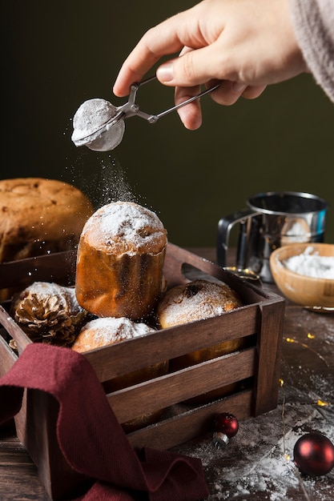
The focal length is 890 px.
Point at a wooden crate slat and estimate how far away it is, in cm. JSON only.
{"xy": [171, 342], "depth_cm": 66.7}
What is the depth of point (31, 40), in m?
1.213
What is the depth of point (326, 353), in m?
0.829
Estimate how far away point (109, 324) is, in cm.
68.6
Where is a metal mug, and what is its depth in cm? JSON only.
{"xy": [271, 228], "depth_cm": 103.6}
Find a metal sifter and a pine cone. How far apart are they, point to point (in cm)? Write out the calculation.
Metal sifter: pixel (111, 119), depth ≈ 72.2 cm
Pine cone: pixel (49, 313), depth ≈ 70.0 cm
Offset in the image plane ≈ 16.2 cm
Depth offset = 72.2 − 70.0 = 2.2 cm
Straight-line distance = √(offset in the image plane² + depth offset²) = √(16.2² + 2.2²) = 16.3 cm
